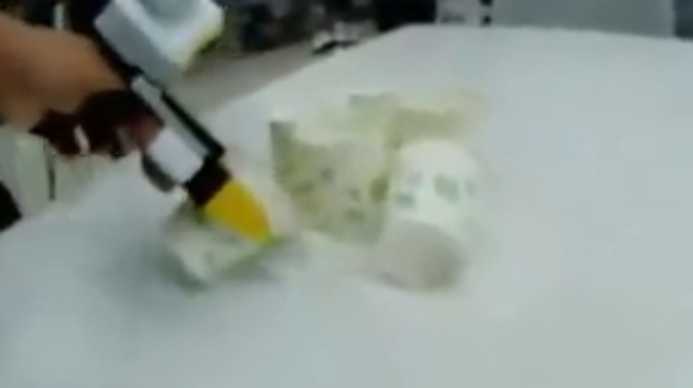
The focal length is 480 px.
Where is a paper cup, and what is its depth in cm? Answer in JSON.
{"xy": [432, 203], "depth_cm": 29.1}
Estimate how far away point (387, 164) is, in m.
0.342
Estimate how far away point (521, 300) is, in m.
0.281
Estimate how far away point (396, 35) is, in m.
1.136
